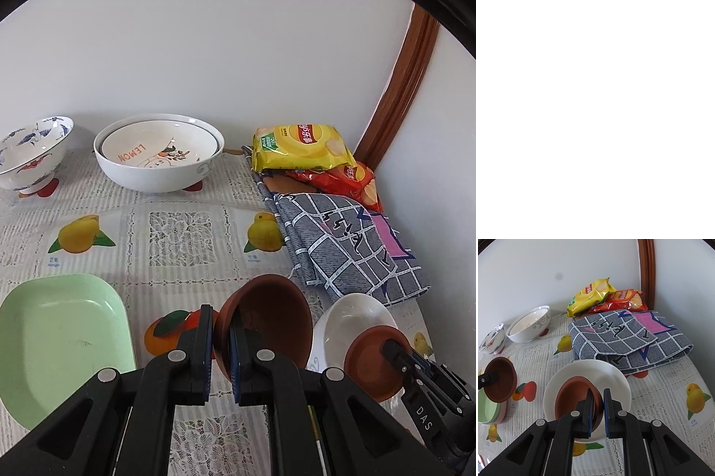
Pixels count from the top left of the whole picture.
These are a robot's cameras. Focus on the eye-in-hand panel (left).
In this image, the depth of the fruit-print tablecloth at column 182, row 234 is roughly 27.2 cm.
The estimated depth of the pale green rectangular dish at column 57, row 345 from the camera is 13.7 cm.
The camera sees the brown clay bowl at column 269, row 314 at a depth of 14.0 cm.
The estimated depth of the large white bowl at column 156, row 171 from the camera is 24.3 cm.
